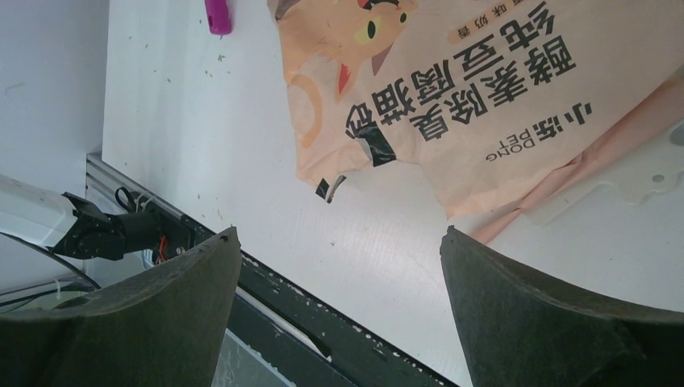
The range from the camera to the surface at (546, 30) is 8 inches.
The distance from the camera to the surface at (390, 27) is 10 inches.
In the real scene, the surface at (377, 365) and the surface at (359, 206) are separated by 7 inches, point to point.
Comparing how far the surface at (458, 56) and the surface at (234, 240) are from the camera, the nearer is the surface at (234, 240).
Measured in 3D, the distance from the surface at (458, 56) to the surface at (234, 240) is 7 inches.
